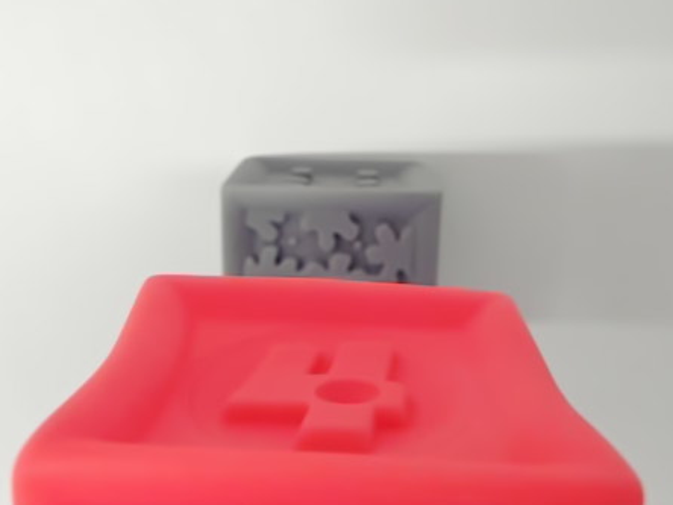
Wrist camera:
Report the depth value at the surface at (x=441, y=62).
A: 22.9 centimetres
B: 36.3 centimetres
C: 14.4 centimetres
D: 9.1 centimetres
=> A
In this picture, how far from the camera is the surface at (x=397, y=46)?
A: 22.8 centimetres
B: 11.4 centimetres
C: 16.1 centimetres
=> A
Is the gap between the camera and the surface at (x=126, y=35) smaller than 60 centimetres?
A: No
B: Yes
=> B
